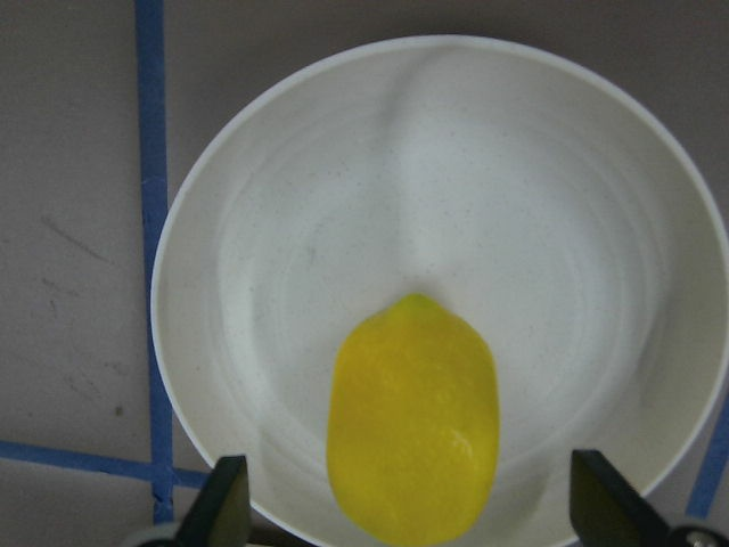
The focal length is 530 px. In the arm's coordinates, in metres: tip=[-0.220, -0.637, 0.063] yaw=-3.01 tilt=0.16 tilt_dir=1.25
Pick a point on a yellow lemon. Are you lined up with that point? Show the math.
Yellow lemon: at (414, 410)
Spot straight below the gripper: (405, 464)
Offset right in the picture ≈ 0.002 m
Offset up in the picture ≈ 0.019 m
Picture right, in the arm's axes = (cos(yaw), sin(yaw)) = (cos(-3.01), sin(-3.01)) = (-0.991, -0.131)
Picture up, in the arm's axes = (-sin(yaw), cos(yaw)) = (0.131, -0.991)
Move = offset right * picture right + offset up * picture up = 0.002 * (-0.991, -0.131) + 0.019 * (0.131, -0.991) = (0.001, -0.019) m
Target = tip + move = (-0.220, -0.637) + (0.001, -0.019) = (-0.219, -0.656) m
Length of the move = sqrt(0.001^2 + (-0.019)^2) = 0.019 m
Lined up (within 0.02 m)? 0.019 < 0.02, so yes
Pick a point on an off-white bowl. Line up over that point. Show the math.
Off-white bowl: at (476, 173)
Spot straight below the gripper: (405, 464)
Offset right in the picture ≈ 0.024 m
Offset up in the picture ≈ 0.083 m
Picture right, in the arm's axes = (cos(yaw), sin(yaw)) = (cos(-3.01), sin(-3.01)) = (-0.991, -0.131)
Picture up, in the arm's axes = (-sin(yaw), cos(yaw)) = (0.131, -0.991)
Move = offset right * picture right + offset up * picture up = 0.024 * (-0.991, -0.131) + 0.083 * (0.131, -0.991) = (-0.013, -0.085) m
Target = tip + move = (-0.220, -0.637) + (-0.013, -0.085) = (-0.233, -0.722) m
Length of the move = sqrt((-0.013)^2 + (-0.085)^2) = 0.086 m
Lined up already (within 0.02 m)? 0.086 >= 0.02, so no
